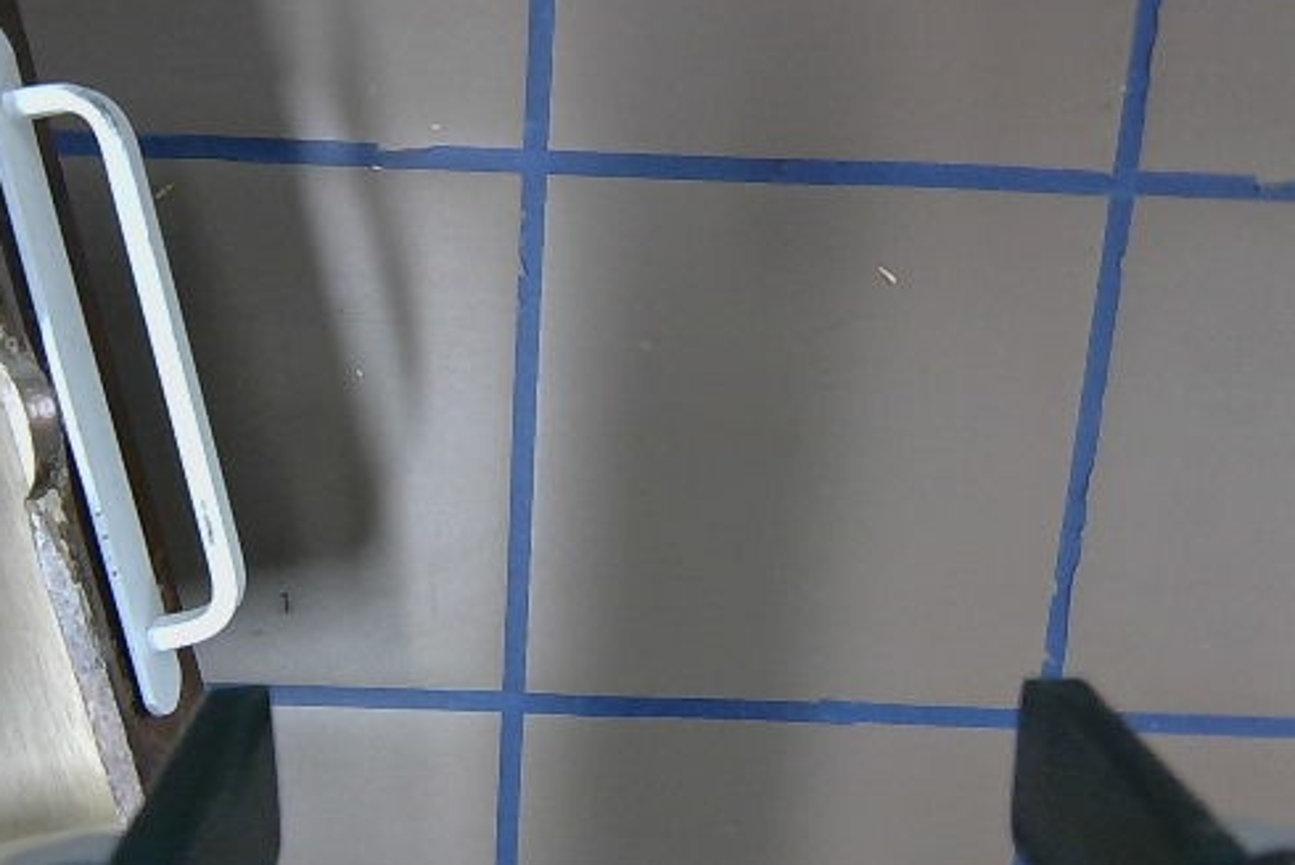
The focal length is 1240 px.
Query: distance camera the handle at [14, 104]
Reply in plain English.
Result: Looks like 35.5 centimeters.
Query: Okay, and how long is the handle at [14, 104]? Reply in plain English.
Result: around 17.4 centimeters
